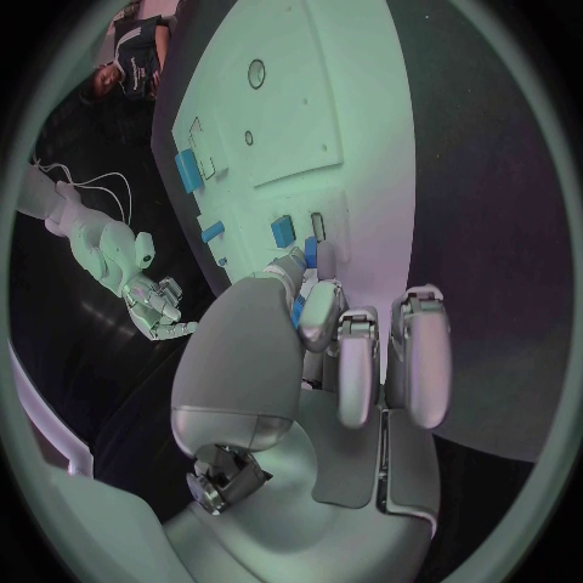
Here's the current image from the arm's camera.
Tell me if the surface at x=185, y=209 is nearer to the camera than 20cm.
No

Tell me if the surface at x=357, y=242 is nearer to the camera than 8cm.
No

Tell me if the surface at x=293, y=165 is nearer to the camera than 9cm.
No

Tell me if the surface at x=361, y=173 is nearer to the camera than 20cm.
Yes

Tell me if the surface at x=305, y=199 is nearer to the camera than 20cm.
Yes

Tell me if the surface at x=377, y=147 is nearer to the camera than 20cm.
Yes

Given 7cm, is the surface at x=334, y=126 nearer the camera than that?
No

